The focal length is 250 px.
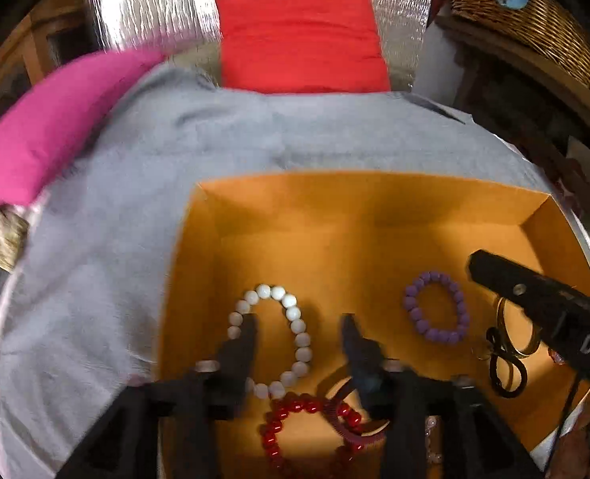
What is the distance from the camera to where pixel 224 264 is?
0.18 m

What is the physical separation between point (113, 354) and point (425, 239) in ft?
0.92

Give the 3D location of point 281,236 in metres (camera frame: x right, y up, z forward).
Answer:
(-0.011, 0.002, 0.197)

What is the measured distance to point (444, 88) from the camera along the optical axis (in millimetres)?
670

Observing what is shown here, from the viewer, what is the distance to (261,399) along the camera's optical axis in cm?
12.4

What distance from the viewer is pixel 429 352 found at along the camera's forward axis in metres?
0.13

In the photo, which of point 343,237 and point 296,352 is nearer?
point 296,352

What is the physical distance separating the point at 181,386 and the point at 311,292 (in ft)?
0.38

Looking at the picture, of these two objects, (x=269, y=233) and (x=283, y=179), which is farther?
(x=269, y=233)

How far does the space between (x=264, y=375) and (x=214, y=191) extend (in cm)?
12.4

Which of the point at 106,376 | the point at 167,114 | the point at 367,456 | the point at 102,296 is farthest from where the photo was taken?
the point at 167,114

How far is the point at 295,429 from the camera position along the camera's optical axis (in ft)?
0.36

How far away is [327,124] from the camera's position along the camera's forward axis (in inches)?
12.45

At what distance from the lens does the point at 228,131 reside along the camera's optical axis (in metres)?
0.30

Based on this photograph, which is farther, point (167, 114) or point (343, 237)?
point (167, 114)

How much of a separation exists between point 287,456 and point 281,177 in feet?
0.57

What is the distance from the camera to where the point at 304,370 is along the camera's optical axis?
13.1 cm

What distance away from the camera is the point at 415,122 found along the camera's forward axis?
1.131ft

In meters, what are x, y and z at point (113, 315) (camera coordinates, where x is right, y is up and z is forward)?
(-0.155, -0.061, 0.158)

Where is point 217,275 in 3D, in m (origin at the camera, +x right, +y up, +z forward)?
(-0.059, -0.027, 0.177)

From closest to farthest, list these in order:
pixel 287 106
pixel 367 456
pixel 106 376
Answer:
pixel 367 456, pixel 106 376, pixel 287 106

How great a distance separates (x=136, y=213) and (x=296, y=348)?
21.3 cm
